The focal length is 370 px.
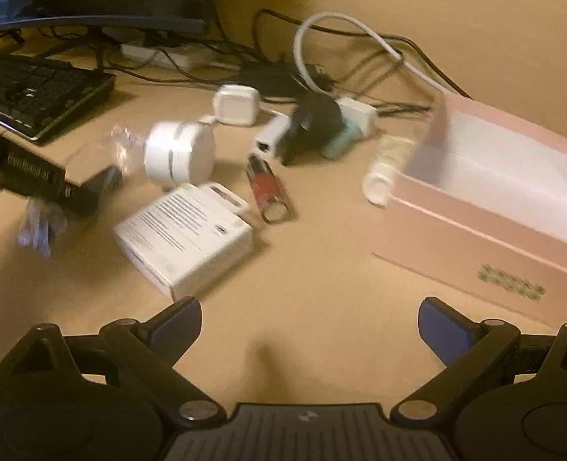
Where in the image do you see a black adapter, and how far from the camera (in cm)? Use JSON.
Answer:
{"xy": [311, 122], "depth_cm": 32.3}

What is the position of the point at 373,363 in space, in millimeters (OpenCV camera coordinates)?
(50, 75, 197)

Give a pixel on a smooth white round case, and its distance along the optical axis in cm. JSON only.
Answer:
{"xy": [179, 152], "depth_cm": 26.4}

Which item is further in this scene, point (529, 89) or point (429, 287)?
point (529, 89)

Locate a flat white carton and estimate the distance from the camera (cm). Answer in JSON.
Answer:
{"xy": [184, 240], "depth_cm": 22.6}

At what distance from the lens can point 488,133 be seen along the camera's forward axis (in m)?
0.334

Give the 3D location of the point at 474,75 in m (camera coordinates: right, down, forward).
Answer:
(0.228, -0.185, 0.376)

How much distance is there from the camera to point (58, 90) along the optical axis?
373 millimetres

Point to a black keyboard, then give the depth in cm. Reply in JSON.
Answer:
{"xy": [34, 89], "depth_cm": 38.9}

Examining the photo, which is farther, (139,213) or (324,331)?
(139,213)

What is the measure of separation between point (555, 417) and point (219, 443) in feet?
0.184

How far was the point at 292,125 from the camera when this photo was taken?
33.1cm

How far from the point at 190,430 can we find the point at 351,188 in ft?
0.926

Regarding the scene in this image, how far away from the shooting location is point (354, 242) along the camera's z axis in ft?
0.878

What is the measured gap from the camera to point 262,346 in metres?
0.203

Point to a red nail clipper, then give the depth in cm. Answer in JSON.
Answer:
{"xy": [267, 190], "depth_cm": 28.1}

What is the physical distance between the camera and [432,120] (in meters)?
0.297

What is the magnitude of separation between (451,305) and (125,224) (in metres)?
0.224

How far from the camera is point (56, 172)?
0.189 metres

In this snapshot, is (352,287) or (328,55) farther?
(328,55)

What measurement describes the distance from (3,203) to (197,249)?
0.225 metres

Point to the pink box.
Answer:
(513, 220)

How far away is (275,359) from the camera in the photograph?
19.8cm
